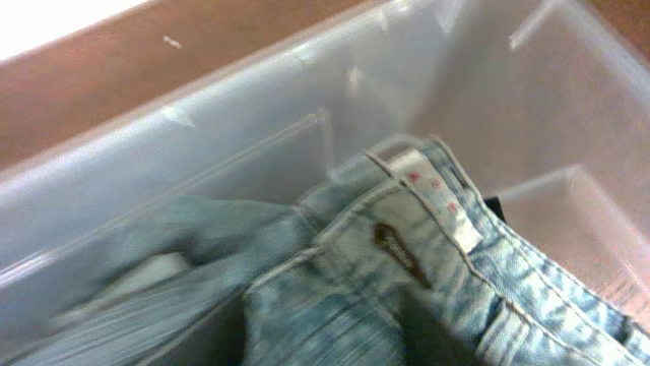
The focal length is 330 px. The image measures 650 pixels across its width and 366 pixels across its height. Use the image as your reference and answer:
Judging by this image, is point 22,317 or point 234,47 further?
point 234,47

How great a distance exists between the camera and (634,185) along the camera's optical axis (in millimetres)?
259

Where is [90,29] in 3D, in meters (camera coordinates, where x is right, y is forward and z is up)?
(-0.202, 0.280, 0.132)

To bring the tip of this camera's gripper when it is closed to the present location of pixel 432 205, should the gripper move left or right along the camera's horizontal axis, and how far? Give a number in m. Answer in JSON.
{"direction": "right", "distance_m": 0.042}

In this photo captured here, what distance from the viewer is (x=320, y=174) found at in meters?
0.248

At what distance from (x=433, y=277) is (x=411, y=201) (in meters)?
0.029

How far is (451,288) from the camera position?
121mm

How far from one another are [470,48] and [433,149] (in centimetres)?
20.3

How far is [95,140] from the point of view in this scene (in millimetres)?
250

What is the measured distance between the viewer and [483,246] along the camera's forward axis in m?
0.131

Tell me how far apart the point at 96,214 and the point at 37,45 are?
160mm

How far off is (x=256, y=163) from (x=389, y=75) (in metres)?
0.134

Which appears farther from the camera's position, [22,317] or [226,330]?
[22,317]

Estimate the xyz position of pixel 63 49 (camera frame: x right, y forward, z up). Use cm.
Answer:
(-22.0, 27.3, 11.2)

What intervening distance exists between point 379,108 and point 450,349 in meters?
0.229

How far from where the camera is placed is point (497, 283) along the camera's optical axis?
0.432ft

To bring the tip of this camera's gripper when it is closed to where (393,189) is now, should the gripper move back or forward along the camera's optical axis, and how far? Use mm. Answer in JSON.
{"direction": "forward", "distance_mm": 28}

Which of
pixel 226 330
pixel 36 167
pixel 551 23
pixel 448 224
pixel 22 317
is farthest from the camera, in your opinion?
pixel 551 23

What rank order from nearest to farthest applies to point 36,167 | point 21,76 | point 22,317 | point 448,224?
1. point 448,224
2. point 22,317
3. point 36,167
4. point 21,76

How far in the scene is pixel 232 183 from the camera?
24.5 centimetres

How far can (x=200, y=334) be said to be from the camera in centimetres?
6.5

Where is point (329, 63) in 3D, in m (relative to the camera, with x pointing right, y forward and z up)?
(0.003, 0.280, 0.102)

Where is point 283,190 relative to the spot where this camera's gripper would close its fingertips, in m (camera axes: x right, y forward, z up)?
(-0.030, 0.149, 0.028)

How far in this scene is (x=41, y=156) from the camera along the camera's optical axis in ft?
0.802

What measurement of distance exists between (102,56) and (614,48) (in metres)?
0.452

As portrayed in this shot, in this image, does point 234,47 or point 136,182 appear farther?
point 234,47

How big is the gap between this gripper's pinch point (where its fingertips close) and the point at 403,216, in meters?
0.047
